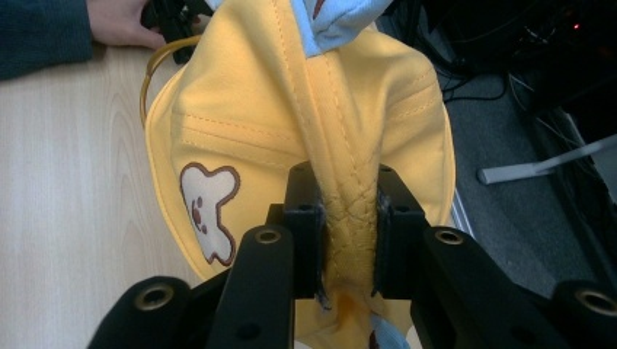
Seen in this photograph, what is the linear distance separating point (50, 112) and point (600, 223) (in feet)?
7.37

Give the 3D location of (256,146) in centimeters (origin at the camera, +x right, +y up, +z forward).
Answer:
(-1.9, 1.1, 12.0)

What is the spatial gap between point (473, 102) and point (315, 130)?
5.922 ft

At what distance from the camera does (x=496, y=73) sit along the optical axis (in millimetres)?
1778

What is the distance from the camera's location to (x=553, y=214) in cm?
154.3

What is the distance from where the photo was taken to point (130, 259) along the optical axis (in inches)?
14.27

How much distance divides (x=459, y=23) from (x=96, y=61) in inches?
57.87

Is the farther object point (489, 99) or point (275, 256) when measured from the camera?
point (489, 99)

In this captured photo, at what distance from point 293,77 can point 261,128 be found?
0.04 meters

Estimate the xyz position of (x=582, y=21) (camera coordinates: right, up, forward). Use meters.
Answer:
(1.335, 0.744, 1.530)

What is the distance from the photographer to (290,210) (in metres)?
0.08

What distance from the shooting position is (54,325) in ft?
1.05

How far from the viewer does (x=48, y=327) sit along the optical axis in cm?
31.9

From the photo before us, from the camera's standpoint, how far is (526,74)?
6.153ft

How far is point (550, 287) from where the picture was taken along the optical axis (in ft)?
4.51

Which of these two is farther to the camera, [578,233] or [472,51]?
[578,233]

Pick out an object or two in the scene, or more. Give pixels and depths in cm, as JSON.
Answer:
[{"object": "yellow hat", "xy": [306, 124], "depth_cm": 8.6}, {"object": "light wooden table", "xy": [66, 181], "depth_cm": 36.7}]
